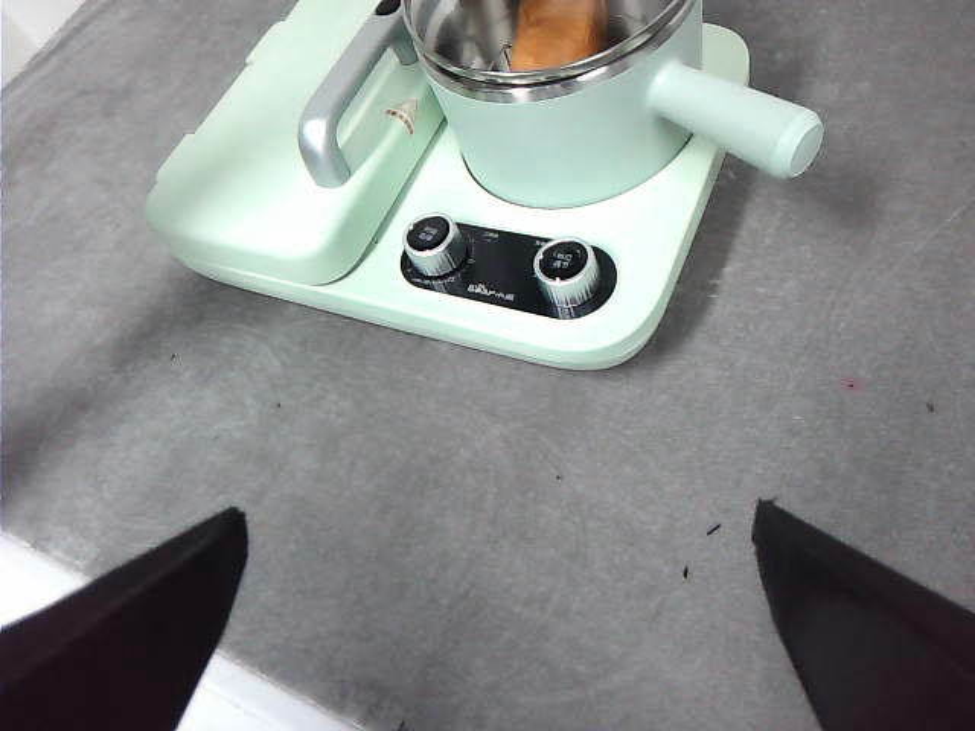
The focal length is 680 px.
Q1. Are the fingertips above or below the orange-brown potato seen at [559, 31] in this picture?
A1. Below.

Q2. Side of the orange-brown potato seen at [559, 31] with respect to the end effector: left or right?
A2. Right.

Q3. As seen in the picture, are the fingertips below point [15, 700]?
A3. No.

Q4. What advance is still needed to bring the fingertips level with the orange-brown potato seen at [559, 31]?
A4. 29.9 centimetres.

